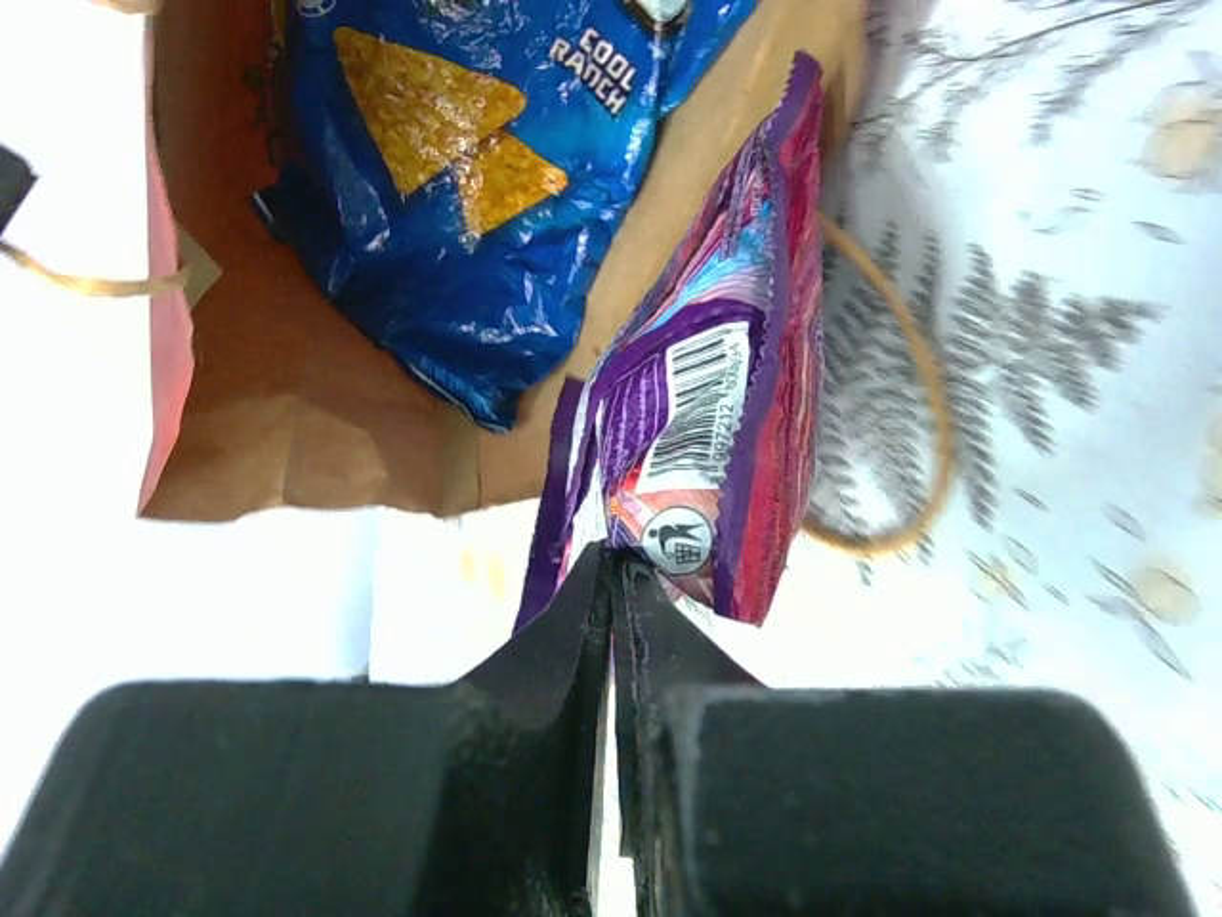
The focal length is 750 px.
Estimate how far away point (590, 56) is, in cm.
25.3
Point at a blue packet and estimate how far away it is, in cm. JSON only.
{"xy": [455, 186], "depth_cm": 31.0}
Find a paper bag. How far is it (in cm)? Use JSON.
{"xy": [302, 419], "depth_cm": 29.7}
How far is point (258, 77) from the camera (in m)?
0.308
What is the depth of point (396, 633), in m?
0.565
